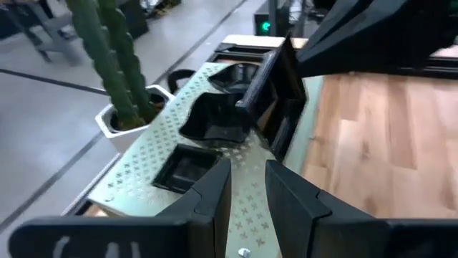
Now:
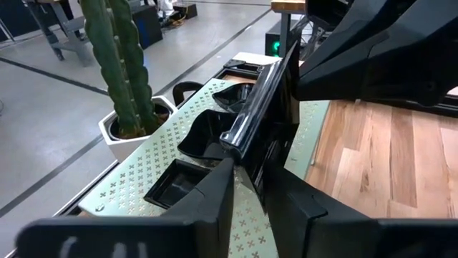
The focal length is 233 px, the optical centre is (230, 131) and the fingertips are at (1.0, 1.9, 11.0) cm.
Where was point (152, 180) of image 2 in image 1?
[157, 166]
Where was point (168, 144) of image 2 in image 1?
[168, 131]
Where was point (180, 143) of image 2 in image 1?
[181, 128]
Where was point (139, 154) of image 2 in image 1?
[141, 143]
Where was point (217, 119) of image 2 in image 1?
[215, 101]
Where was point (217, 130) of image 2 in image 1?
[216, 112]
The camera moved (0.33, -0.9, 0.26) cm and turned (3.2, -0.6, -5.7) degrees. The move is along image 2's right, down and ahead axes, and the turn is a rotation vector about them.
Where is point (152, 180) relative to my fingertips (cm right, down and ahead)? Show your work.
In image 1: (157, 166)
Lens distortion: small
With the camera's turn undone = (157, 166) rotated by (-3.2, 0.6, 5.7) degrees = (155, 172)
Shift in y = 172 - 180 = -8 px, too small to triangulate
Depth by eye ≈ 29.3 cm
Right of the camera = (x - centre x) · depth / focal length = (152 - 230) · 29.3 / 233 = -9.8 cm
Down from the camera = (y - centre y) · depth / focal length = (180 - 131) · 29.3 / 233 = 6.2 cm
From the fingertips = (right, down, depth) - fingertips = (-9.8, 6.2, 29.3) - (1.0, 1.9, 11.0) = (-10.8, 4.3, 18.3) cm
Between the fingers? no
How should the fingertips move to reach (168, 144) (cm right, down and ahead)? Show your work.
In image 1: (168, 131)
Lens distortion: small
With the camera's turn undone = (168, 131) rotated by (-3.2, 0.6, 5.7) degrees = (170, 138)
Shift in y = 138 - 144 = -6 px, too small to triangulate
Depth by eye ≈ 34.2 cm
Right of the camera = (x - centre x) · depth / focal length = (168 - 230) · 34.2 / 233 = -9.1 cm
Down from the camera = (y - centre y) · depth / focal length = (144 - 131) · 34.2 / 233 = 1.9 cm
From the fingertips = (right, down, depth) - fingertips = (-9.1, 1.9, 34.2) - (1.0, 1.9, 11.0) = (-10.1, 0.0, 23.2) cm
Between the fingers? no
